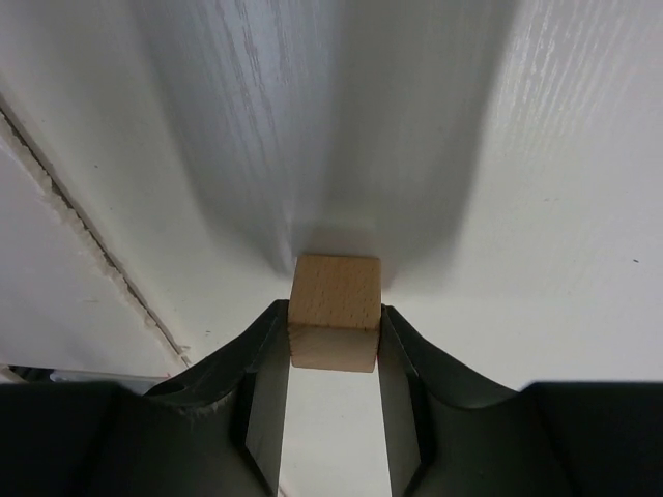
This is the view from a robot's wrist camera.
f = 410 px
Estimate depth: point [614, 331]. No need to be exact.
Around 6 in

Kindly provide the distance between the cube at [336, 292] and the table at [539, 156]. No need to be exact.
Around 3 in

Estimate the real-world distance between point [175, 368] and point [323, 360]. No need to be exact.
Around 5 in

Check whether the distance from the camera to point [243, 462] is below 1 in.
No

